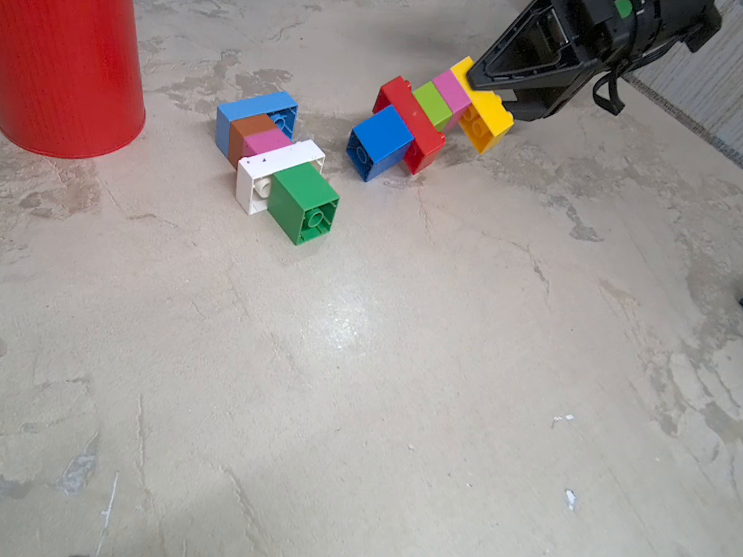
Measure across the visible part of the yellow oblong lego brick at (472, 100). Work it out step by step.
True size ≈ 6.8 cm
Endpoints: (451, 68), (499, 141)
Size in the image = √((499 - 451)² + (141 - 68)²) = 87 px
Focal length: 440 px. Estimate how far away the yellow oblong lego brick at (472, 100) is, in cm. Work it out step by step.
Distance from the camera = focal length × true size / size in the image = 440 × 6.8 / 87 = 34.4 cm
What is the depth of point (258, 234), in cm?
31.1
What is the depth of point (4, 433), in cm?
21.4
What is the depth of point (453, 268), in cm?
33.3
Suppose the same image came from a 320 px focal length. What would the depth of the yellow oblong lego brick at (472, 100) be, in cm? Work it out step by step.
Distance from the camera = focal length × true size / size in the image = 320 × 6.8 / 87 = 25.0 cm
